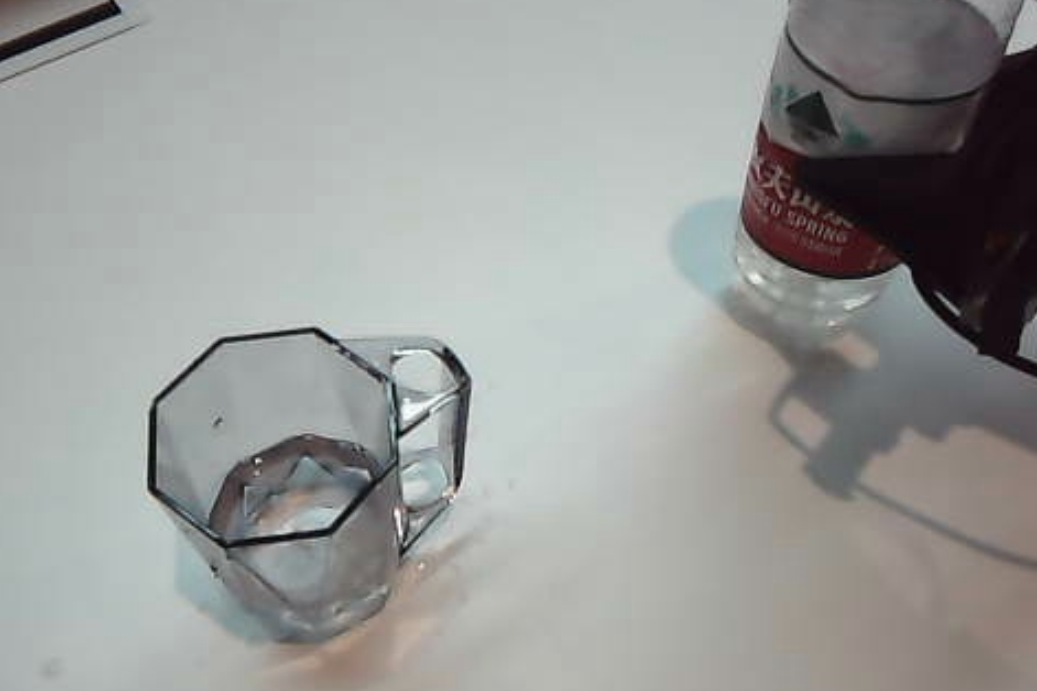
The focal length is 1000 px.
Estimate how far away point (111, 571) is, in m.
0.401
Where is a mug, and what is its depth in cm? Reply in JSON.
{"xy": [304, 450], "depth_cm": 38.4}
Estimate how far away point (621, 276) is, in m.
0.464
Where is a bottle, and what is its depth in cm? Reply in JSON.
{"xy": [901, 18], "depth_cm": 31.3}
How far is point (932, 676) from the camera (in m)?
0.368
